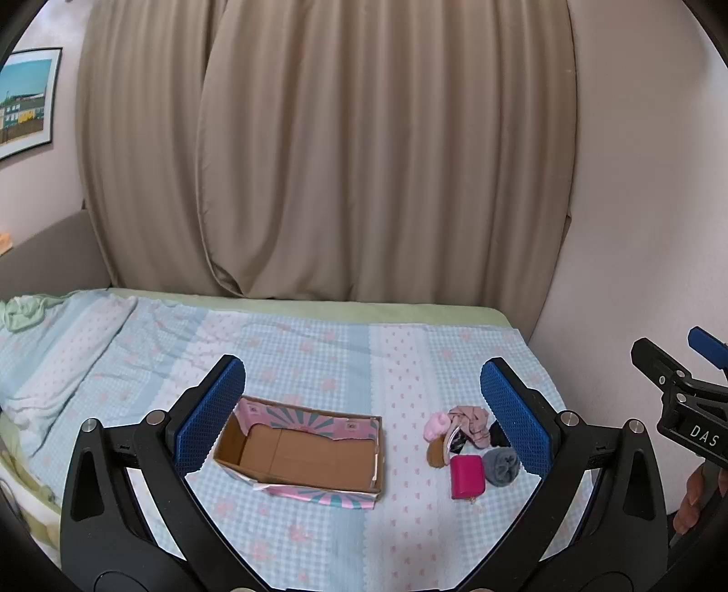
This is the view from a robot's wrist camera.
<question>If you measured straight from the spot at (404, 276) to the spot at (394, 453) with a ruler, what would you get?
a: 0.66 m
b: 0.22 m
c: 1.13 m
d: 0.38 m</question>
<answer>a: 0.66 m</answer>
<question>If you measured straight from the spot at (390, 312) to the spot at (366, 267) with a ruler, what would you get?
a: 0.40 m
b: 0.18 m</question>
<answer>b: 0.18 m</answer>
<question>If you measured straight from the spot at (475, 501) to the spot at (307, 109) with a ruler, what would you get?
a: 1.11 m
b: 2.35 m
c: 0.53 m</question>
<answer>a: 1.11 m</answer>
